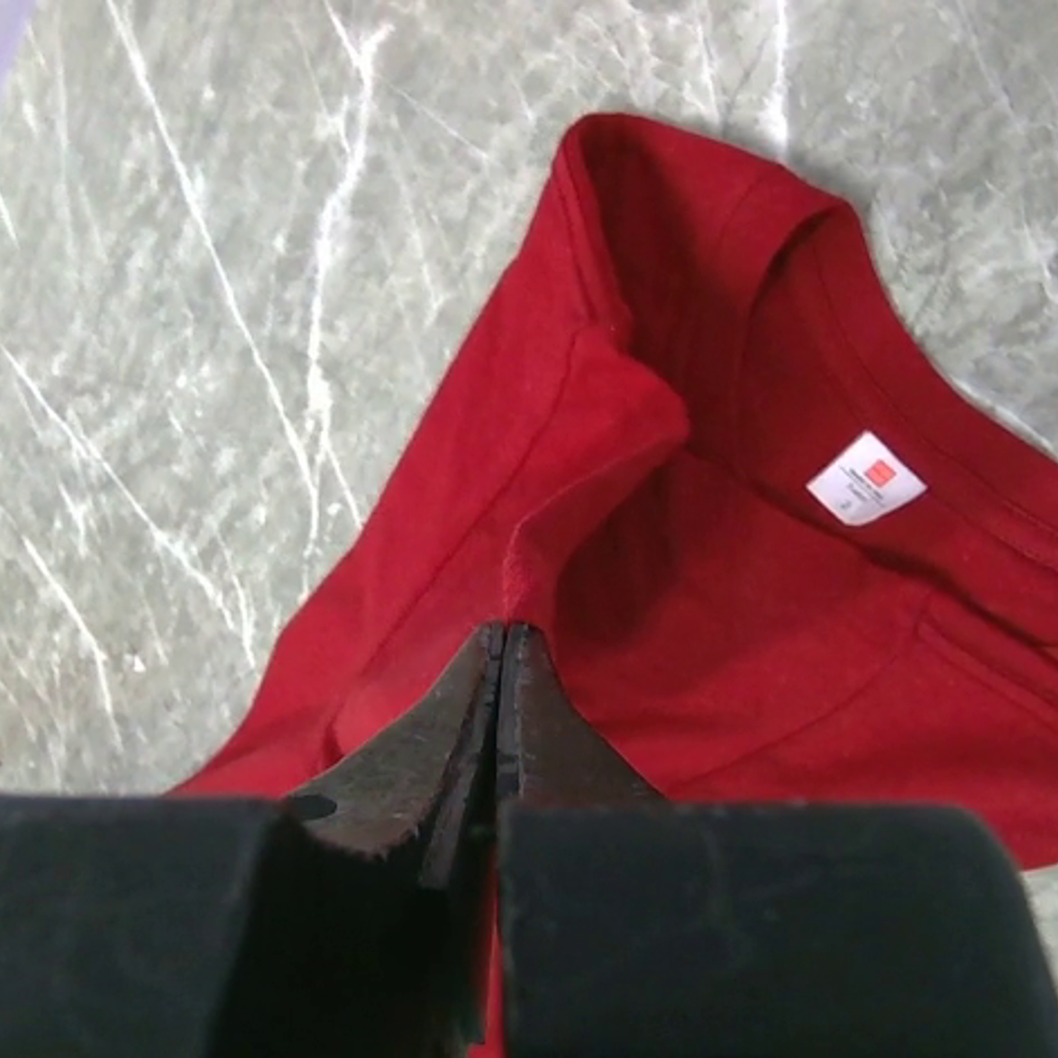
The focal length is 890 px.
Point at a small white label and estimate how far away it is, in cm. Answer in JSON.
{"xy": [863, 484], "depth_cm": 27.4}
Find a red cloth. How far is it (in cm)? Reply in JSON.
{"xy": [1011, 650], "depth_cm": 25.8}
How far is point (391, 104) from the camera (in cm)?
34.7
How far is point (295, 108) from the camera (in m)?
0.37
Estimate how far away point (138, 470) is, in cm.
48.3
